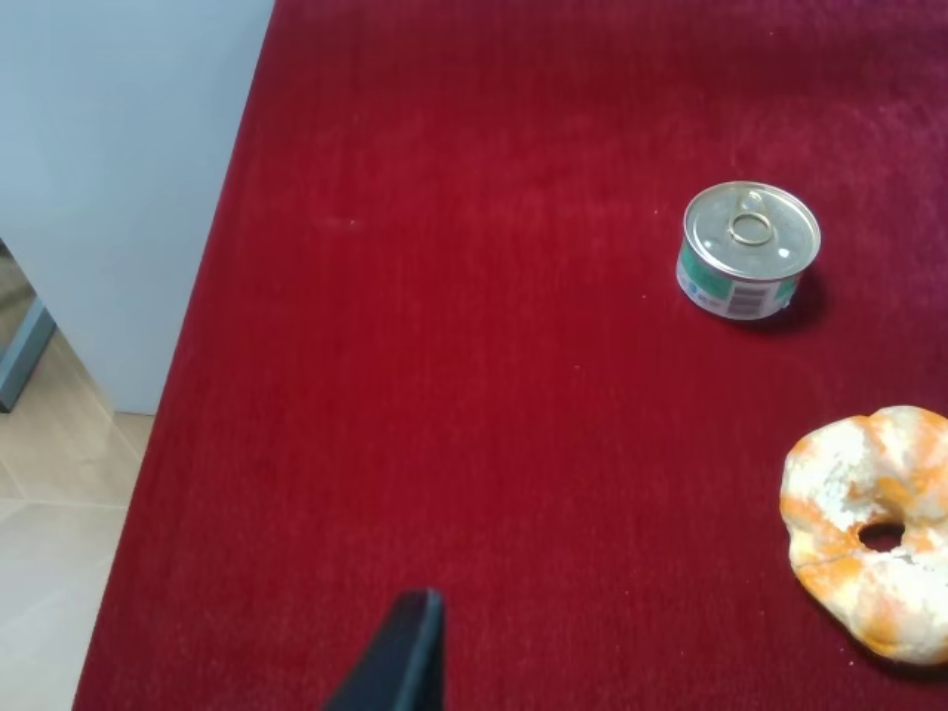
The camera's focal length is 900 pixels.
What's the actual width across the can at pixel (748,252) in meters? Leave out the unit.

0.059

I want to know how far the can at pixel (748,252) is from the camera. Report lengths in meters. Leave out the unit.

0.432

